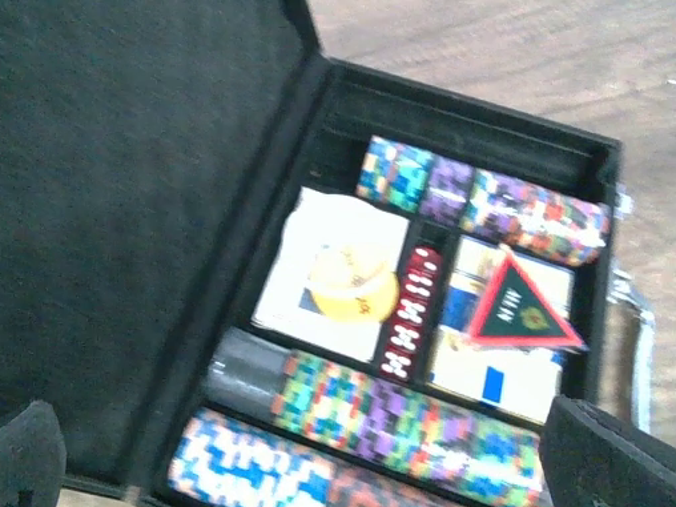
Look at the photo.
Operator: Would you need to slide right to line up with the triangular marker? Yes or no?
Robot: Yes.
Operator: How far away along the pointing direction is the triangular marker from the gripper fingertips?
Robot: Along the gripper's pointing direction, the triangular marker lies ahead of the fingertips by 0.160 m.
